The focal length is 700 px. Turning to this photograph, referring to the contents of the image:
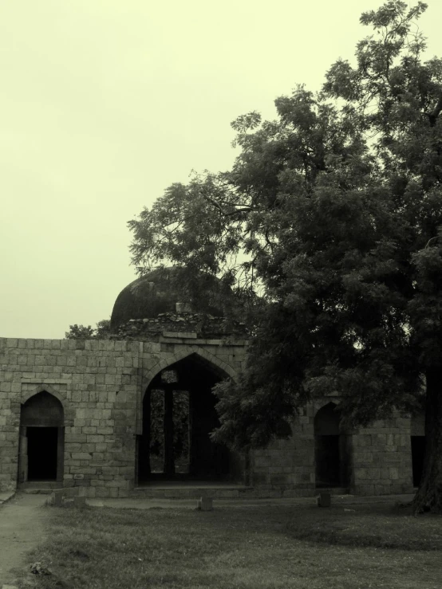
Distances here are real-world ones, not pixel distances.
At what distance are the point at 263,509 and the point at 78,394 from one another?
5624 mm

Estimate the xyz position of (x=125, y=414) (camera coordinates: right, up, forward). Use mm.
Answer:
(-2423, -3041, 17891)

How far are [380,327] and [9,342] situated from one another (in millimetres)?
9723

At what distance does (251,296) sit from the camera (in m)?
15.2

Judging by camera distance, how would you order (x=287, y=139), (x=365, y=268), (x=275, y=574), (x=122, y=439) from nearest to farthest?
1. (x=275, y=574)
2. (x=365, y=268)
3. (x=287, y=139)
4. (x=122, y=439)

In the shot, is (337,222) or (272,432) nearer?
(337,222)

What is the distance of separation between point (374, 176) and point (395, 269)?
7.31 ft

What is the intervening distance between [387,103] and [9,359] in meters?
10.8

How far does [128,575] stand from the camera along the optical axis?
791 cm

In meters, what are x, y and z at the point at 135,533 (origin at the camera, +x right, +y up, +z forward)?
(-1.29, -3.61, 10.62)

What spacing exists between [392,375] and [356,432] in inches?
316

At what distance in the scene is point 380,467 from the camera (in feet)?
63.8

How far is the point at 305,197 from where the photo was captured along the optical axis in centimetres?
1205

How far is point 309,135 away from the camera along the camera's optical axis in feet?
44.9

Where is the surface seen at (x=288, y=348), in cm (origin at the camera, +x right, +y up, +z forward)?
(128, -103, 1335)

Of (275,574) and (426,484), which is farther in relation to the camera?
(426,484)

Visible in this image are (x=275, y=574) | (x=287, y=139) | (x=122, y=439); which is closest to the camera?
(x=275, y=574)

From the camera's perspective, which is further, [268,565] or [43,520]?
[43,520]

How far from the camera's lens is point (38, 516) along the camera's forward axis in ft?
39.3

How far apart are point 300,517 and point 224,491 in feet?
18.1

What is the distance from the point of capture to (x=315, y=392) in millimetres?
11797

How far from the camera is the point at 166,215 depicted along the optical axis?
14.9m

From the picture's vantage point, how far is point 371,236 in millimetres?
12070
